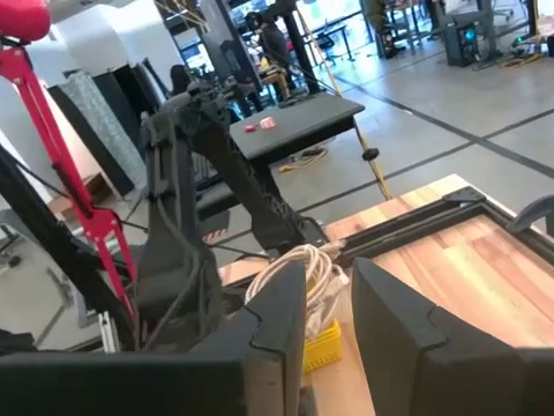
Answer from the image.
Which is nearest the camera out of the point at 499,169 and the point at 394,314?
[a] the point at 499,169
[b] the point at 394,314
b

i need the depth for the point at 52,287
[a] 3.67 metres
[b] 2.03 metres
a

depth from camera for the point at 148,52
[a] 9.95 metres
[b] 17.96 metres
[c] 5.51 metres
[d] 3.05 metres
c

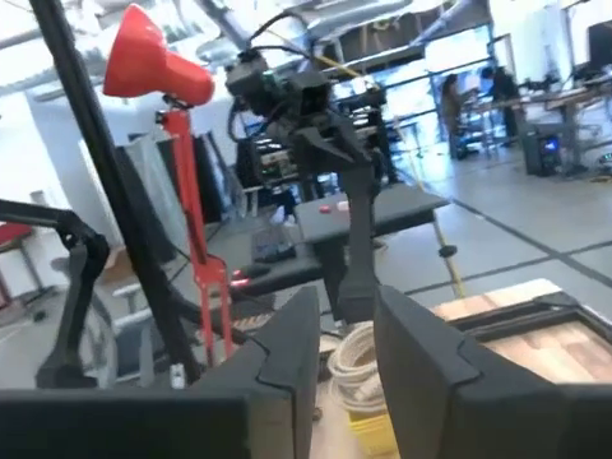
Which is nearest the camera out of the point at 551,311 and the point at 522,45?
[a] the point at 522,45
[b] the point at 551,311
b

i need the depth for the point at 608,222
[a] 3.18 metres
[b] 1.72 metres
a

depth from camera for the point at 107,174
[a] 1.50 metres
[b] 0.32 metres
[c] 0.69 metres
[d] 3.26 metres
c

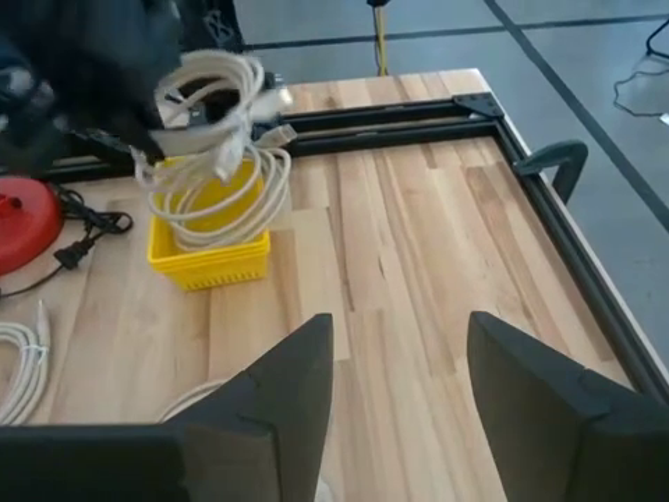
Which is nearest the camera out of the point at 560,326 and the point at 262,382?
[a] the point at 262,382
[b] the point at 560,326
a

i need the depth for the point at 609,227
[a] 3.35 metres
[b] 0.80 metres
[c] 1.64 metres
c

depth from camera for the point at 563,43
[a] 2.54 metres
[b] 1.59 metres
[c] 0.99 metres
a

